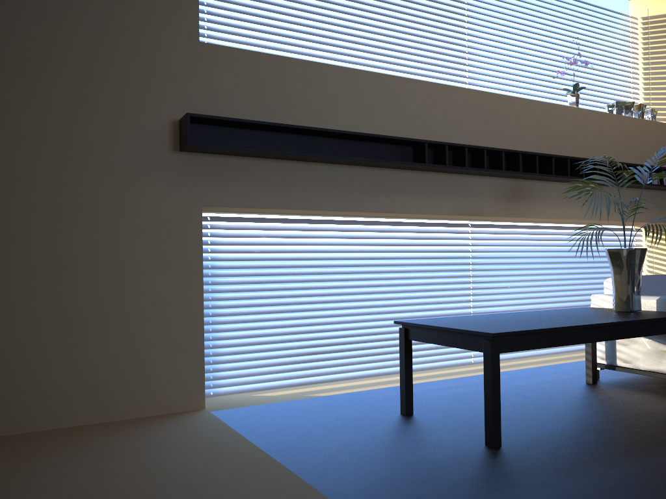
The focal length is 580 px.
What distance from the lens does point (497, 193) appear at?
529cm

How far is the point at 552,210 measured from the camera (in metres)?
5.64

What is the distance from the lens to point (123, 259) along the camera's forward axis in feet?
12.2

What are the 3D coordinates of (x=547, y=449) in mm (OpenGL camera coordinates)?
(1108, -952, -2971)

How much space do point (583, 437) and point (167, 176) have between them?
9.86 ft

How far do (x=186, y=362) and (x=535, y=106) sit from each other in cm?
401

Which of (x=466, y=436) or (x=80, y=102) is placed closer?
(x=466, y=436)

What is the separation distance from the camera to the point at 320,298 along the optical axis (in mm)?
4827

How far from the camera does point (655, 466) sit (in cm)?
269

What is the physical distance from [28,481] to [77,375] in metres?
1.01

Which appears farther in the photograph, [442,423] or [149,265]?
[149,265]

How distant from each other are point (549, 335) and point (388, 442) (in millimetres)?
1076

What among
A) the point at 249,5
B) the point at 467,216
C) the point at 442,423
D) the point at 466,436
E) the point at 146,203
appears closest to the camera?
the point at 466,436

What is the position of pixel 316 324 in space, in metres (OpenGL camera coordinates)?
(-0.14, -0.50, -4.77)

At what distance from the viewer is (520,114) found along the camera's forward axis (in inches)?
214

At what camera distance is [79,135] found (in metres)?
3.61

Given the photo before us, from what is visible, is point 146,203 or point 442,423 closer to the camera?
point 442,423

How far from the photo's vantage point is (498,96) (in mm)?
5314

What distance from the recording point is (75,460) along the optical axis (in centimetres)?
291

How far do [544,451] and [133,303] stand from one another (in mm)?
2605

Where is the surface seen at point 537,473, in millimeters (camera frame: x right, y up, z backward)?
(934, -953, -2632)

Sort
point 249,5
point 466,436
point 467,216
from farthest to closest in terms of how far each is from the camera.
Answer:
point 467,216, point 249,5, point 466,436

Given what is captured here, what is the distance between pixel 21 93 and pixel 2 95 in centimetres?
10
